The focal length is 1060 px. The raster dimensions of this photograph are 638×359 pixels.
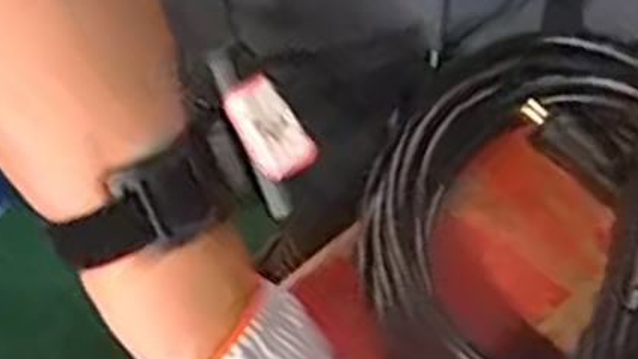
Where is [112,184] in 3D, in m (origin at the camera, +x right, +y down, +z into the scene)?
(-0.072, 0.002, 0.387)

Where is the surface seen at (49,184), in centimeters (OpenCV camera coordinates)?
(-9.4, 0.2, 38.8)

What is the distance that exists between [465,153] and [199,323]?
241mm

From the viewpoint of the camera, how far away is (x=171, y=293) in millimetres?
402

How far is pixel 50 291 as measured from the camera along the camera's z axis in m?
1.517

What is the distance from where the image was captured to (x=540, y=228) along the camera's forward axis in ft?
1.928

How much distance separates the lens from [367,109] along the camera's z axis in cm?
71.6

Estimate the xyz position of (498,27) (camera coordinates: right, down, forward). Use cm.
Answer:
(10.6, -9.0, 62.2)

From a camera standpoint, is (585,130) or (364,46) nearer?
(585,130)

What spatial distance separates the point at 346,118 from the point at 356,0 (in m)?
0.122

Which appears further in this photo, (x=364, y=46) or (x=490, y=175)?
(x=364, y=46)

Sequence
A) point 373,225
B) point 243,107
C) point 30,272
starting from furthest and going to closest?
point 30,272
point 373,225
point 243,107

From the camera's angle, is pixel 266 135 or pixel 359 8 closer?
pixel 266 135

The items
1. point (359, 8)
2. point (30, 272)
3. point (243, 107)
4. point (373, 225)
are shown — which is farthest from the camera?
point (30, 272)

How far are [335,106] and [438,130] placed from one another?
0.159 meters

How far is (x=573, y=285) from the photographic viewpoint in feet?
1.885

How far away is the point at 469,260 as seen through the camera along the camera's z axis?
1.919 feet

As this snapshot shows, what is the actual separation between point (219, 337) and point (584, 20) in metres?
0.316

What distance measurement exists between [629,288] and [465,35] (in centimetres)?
20.0

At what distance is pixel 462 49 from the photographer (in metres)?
0.639

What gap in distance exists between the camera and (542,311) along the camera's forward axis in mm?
571

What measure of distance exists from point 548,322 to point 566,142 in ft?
0.338

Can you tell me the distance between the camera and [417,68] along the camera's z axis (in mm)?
660
